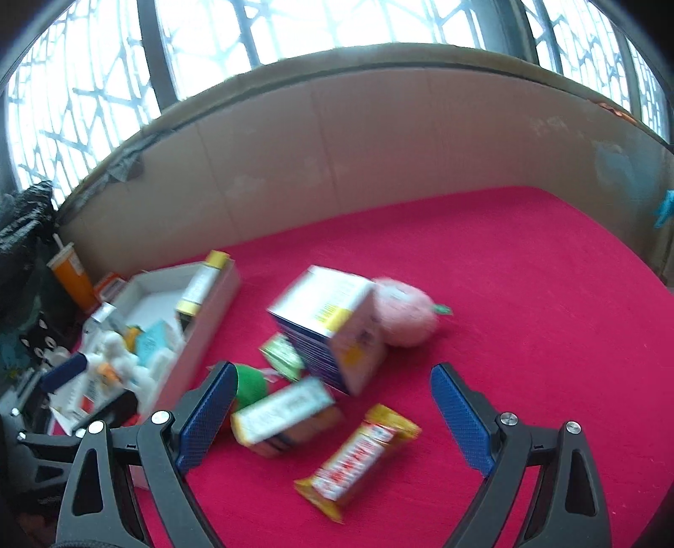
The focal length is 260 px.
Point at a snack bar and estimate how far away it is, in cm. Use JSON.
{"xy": [358, 460], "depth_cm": 12.9}
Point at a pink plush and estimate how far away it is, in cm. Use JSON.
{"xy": [405, 312], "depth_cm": 18.8}
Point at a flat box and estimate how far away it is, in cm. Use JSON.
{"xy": [282, 413], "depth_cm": 15.1}
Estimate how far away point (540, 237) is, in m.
0.276
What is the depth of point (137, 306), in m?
0.375
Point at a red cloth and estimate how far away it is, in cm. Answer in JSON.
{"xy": [527, 295], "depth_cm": 21.3}
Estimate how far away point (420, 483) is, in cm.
12.4
